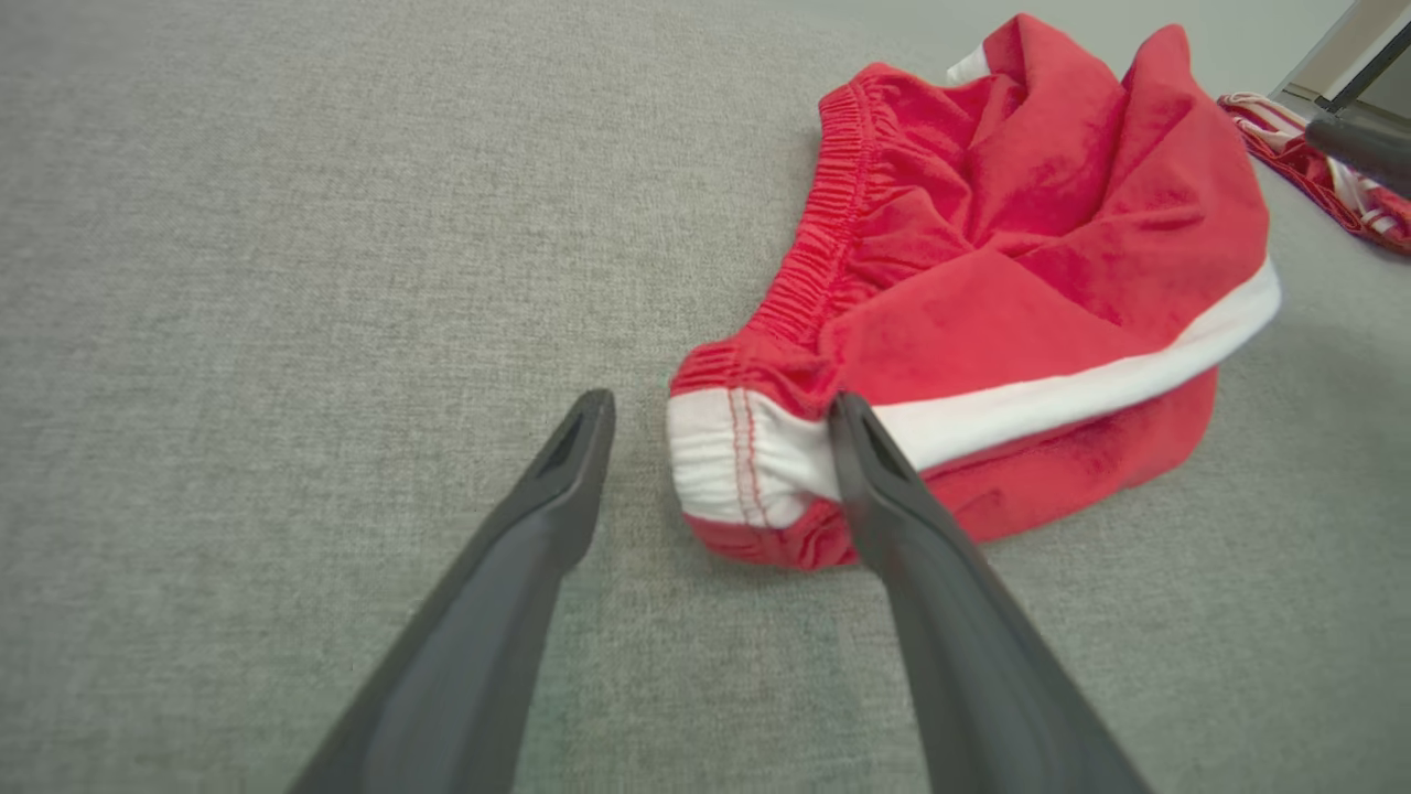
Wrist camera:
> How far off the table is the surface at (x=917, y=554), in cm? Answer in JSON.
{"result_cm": 5.2}
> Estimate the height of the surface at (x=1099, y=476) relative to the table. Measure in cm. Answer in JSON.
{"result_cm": 1.6}
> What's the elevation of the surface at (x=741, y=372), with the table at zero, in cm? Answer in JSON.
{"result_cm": 3.7}
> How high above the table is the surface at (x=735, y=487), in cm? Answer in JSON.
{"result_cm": 2.9}
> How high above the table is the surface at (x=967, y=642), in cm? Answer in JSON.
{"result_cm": 5.7}
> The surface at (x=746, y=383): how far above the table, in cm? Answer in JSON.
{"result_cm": 3.7}
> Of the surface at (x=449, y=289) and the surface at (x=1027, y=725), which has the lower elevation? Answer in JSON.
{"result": "surface at (x=449, y=289)"}
